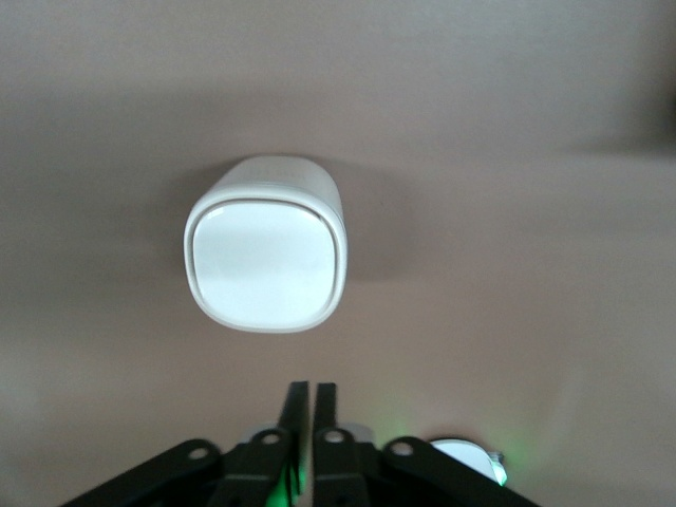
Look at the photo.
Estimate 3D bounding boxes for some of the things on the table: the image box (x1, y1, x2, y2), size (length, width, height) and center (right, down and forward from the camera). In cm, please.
1. white plastic container: [184, 156, 348, 333], [12.5, 12.1, 14.1], [-5.8, -2.0, 38.7] cm

